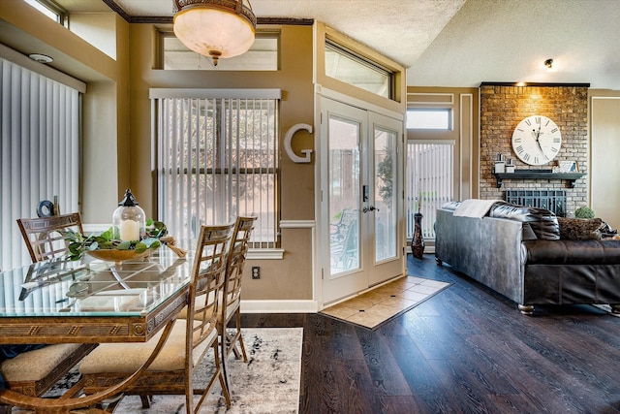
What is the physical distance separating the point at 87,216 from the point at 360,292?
112 inches

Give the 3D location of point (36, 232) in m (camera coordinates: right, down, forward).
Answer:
(-1.57, 0.14, 1.78)

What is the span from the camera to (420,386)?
1.84 m

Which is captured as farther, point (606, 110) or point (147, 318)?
point (606, 110)

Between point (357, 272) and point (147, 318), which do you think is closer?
point (147, 318)

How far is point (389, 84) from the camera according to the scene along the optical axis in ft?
13.6

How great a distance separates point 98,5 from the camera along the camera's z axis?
2.62 metres

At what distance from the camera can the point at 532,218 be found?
2.87 metres

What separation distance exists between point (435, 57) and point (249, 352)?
17.5ft

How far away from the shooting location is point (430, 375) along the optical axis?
1.95 meters

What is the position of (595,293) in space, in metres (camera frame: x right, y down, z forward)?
(2.60, 0.79, 2.83)

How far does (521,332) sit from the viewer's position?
2.55 metres

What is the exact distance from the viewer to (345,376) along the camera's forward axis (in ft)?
6.36

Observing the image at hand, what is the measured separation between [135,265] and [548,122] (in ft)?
23.8

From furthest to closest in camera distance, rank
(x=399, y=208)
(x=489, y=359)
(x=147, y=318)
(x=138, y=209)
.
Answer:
(x=399, y=208), (x=489, y=359), (x=138, y=209), (x=147, y=318)

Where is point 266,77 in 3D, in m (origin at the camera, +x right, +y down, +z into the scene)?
(-0.41, -1.25, 2.99)

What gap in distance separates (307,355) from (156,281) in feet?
4.24

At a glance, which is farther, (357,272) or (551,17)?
(551,17)

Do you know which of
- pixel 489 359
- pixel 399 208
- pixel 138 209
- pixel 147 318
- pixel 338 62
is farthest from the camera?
pixel 399 208

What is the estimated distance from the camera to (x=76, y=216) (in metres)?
2.13

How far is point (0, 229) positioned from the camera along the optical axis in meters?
2.08

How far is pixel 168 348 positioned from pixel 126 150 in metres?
2.27

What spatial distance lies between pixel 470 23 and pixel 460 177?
8.46 feet
